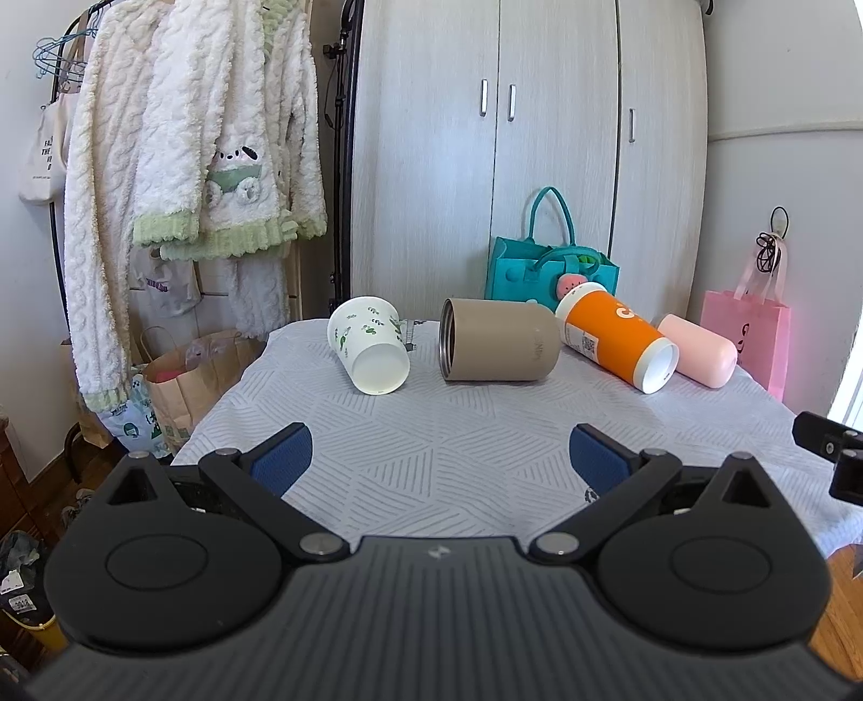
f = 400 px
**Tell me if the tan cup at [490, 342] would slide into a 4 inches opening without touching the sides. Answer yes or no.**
Yes.

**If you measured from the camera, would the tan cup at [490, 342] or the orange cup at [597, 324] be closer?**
tan cup

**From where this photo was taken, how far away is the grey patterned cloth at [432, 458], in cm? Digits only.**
26.8

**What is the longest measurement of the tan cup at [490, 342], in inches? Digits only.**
4.7

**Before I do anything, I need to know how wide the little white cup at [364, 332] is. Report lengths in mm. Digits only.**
60

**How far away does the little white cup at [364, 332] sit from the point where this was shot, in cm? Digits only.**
33.9

